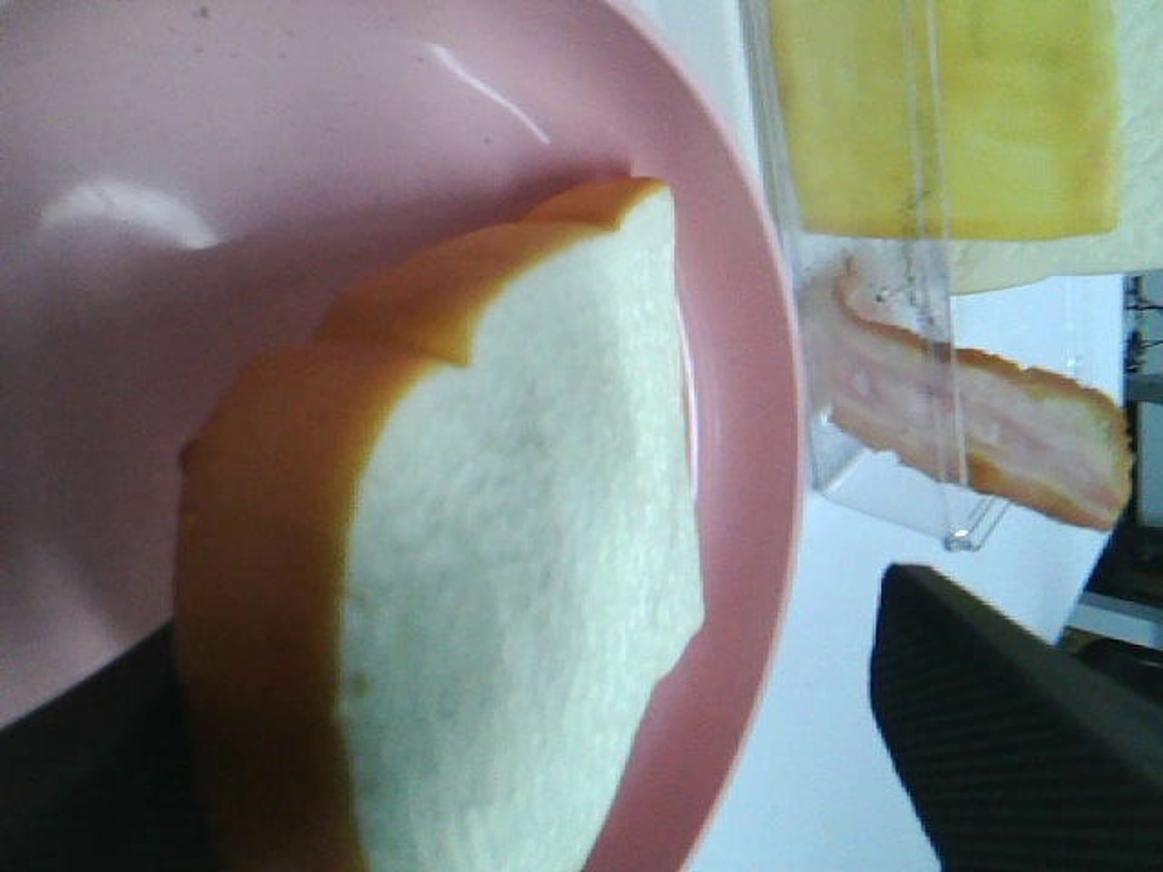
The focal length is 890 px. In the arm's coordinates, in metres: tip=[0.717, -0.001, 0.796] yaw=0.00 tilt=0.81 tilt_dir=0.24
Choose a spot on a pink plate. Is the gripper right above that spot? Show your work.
Pink plate: at (211, 162)
Going straight down, the gripper lands at: (336, 526)
Error right in the picture ≈ -0.019 m
Error up in the picture ≈ 0.062 m
Picture right, in the arm's axes = (cos(yaw), sin(yaw)) = (cos(0.00), sin(0.00)) = (1.000, 0.000)
Picture up, in the arm's axes = (-sin(yaw), cos(yaw)) = (0.000, 1.000)
Move = error right × picture right + error up × picture up = -0.019 × (1.000, 0.000) + 0.062 × (0.000, 1.000) = (-0.019, 0.062) m
New position = tip + move = (0.717, -0.001) + (-0.019, 0.062) = (0.698, 0.061) m
Distance to move = √((-0.019)² + 0.062²) = 0.065 m
Lined up (within 0.02 m)? 0.065 ≥ 0.02, so no
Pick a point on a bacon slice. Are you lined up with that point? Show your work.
Bacon slice: at (1043, 436)
Going straight down, the gripper lands at: (336, 526)
Error right in the picture ≈ 0.167 m
Error up in the picture ≈ 0.001 m
Picture right, in the arm's axes = (cos(yaw), sin(yaw)) = (cos(0.00), sin(0.00)) = (1.000, 0.000)
Picture up, in the arm's axes = (-sin(yaw), cos(yaw)) = (0.000, 1.000)
Move = error right × picture right + error up × picture up = 0.167 × (1.000, 0.000) + 0.001 × (0.000, 1.000) = (0.167, 0.001) m
New position = tip + move = (0.717, -0.001) + (0.167, 0.001) = (0.884, 0.000) m
Distance to move = √(0.167² + 0.001²) = 0.167 m
Lined up (within 0.02 m)? 0.167 ≥ 0.02, so no
